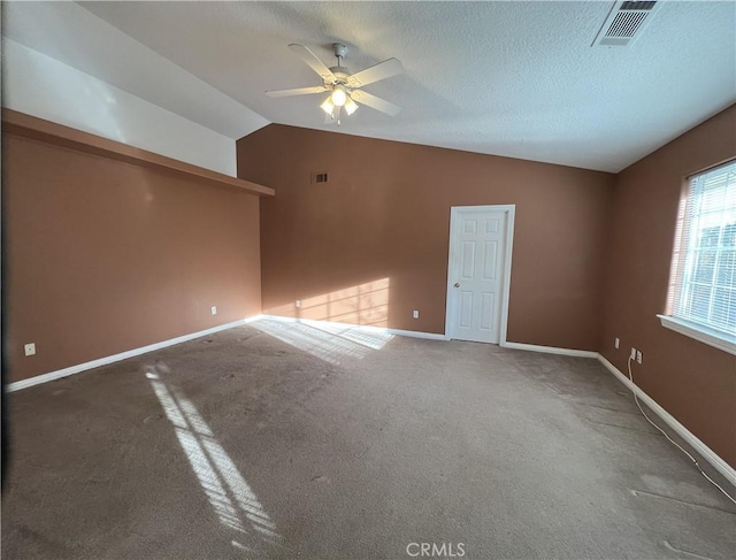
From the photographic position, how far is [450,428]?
2516 millimetres

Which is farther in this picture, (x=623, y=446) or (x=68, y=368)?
(x=68, y=368)

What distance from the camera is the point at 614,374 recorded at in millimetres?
3492

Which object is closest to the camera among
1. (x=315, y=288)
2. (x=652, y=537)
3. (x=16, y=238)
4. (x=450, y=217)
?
(x=652, y=537)

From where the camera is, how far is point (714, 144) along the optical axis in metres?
2.31

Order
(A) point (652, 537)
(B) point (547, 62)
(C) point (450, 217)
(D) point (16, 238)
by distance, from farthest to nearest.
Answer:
1. (C) point (450, 217)
2. (D) point (16, 238)
3. (B) point (547, 62)
4. (A) point (652, 537)

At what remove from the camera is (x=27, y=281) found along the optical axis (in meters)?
3.07

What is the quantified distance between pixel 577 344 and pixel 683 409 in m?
1.69

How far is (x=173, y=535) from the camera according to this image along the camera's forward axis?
1.61 m

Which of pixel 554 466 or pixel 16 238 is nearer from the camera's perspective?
pixel 554 466

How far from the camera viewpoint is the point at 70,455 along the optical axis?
2137mm

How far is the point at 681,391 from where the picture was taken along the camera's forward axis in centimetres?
249

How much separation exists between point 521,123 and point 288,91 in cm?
219

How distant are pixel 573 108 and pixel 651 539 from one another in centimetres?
288

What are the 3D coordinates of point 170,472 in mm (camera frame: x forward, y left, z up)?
(2014, 1251, -1219)

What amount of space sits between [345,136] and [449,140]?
5.61ft

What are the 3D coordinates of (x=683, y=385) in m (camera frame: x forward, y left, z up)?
(2.47, -2.46, -0.82)

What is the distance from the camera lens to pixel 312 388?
3.15 metres

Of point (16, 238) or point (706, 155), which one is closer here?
point (706, 155)

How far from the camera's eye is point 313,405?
2816 millimetres

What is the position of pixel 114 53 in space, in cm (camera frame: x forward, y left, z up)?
(320, 256, 228)

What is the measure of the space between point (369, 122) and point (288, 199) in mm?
2128

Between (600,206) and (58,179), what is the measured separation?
6040 mm
